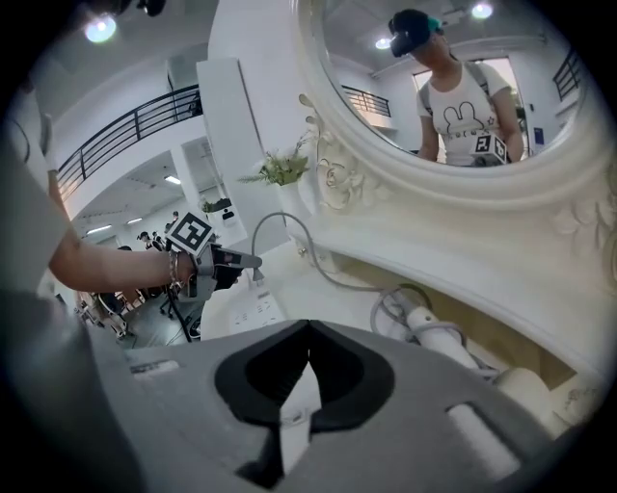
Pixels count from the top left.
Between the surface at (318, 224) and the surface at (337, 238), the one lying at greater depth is the surface at (318, 224).
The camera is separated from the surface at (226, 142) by sixty-four centimetres.
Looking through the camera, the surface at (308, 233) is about thirty-three centimetres away.
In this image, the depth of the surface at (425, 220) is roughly nineteen centimetres.
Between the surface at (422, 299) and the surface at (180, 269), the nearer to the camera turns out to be the surface at (422, 299).
